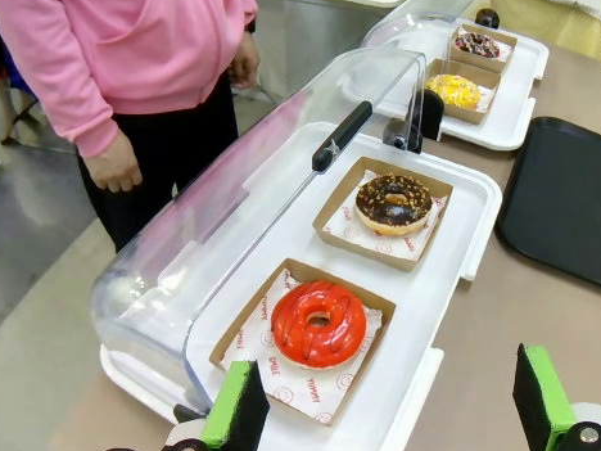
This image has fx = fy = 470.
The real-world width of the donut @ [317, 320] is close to 93mm.
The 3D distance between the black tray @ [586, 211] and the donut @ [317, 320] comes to 422mm.
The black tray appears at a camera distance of 616mm.
